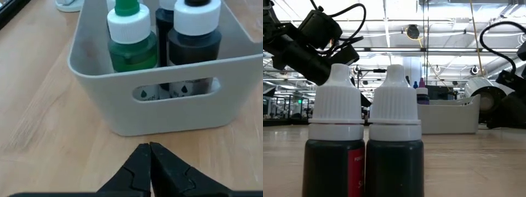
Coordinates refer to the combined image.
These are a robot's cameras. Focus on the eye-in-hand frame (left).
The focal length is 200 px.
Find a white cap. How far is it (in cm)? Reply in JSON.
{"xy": [195, 28], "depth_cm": 12.8}
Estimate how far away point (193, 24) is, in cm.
12.7
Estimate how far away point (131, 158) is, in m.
0.08
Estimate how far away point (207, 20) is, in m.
0.12
